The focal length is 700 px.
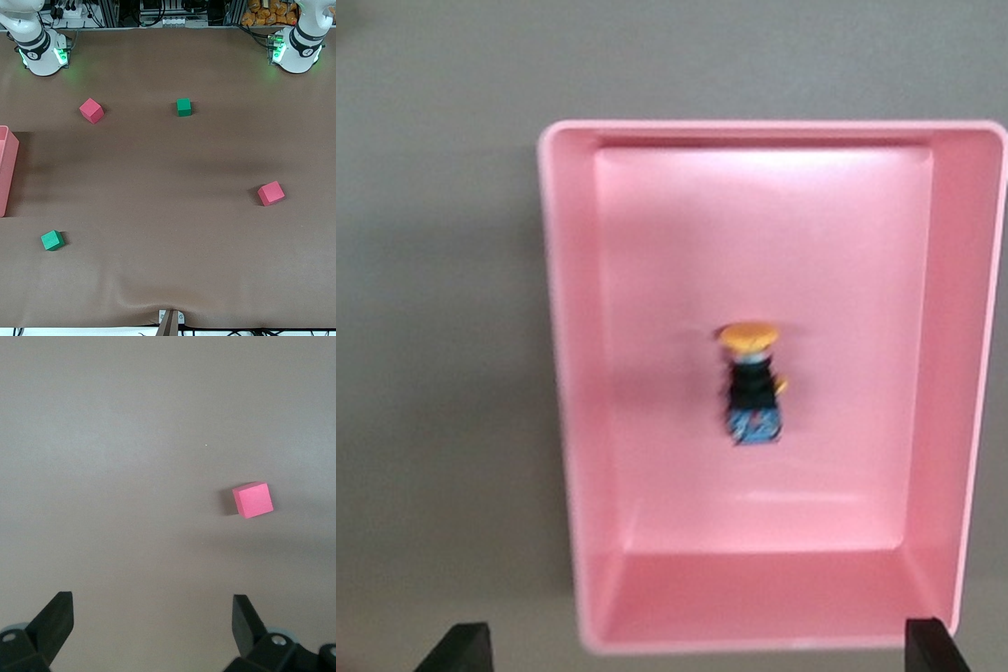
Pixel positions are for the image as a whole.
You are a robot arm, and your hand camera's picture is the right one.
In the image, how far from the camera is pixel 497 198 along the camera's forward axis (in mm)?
477

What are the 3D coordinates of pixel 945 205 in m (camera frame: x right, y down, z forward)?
(0.172, -0.082, 0.429)

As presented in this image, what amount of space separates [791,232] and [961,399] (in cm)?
15.5

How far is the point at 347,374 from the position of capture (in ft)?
1.69

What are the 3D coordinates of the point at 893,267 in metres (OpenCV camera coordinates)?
(0.150, -0.047, 0.465)

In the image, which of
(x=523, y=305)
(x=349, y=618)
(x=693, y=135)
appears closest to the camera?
(x=693, y=135)

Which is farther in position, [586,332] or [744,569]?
[744,569]

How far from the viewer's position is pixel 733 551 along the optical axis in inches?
21.02

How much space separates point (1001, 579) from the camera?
0.52 meters

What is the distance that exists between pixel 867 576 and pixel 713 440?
0.15 meters

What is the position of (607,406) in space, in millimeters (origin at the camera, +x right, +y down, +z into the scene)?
(-45, 51, 503)

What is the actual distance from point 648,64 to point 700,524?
0.33 metres

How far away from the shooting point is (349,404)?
522 mm

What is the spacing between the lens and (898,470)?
503 millimetres

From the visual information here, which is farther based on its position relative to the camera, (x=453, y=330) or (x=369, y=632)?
(x=369, y=632)

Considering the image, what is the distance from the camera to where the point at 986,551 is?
0.52 m

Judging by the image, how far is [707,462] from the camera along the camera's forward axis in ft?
1.70

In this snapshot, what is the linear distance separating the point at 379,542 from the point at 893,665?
42.2 centimetres

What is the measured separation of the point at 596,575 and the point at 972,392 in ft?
0.90

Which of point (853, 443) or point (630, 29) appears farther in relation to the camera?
point (853, 443)

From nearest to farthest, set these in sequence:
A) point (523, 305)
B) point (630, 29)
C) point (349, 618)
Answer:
point (630, 29) < point (523, 305) < point (349, 618)

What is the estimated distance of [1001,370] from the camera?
48.0 cm

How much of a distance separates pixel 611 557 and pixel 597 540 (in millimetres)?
47
